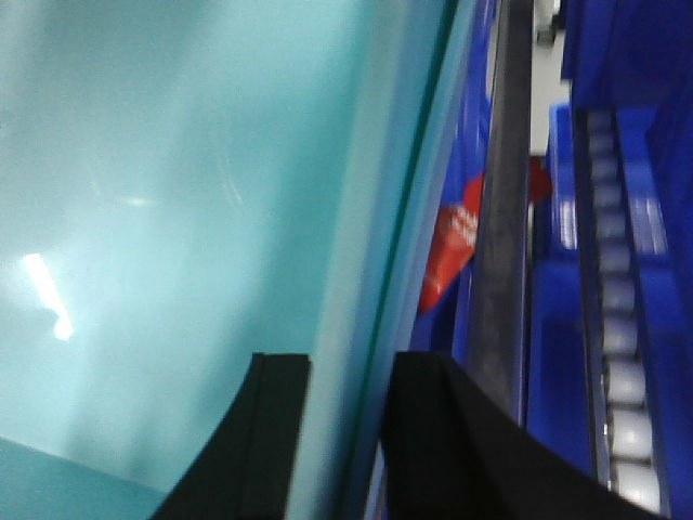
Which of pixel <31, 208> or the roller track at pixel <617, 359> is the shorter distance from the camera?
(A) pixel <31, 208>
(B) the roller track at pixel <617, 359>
A

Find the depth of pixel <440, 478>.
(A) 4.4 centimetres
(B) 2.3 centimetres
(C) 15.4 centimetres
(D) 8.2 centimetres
D

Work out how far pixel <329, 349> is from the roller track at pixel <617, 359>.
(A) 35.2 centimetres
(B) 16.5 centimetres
A

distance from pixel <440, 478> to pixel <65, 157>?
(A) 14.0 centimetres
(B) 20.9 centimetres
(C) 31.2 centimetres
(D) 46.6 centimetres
B

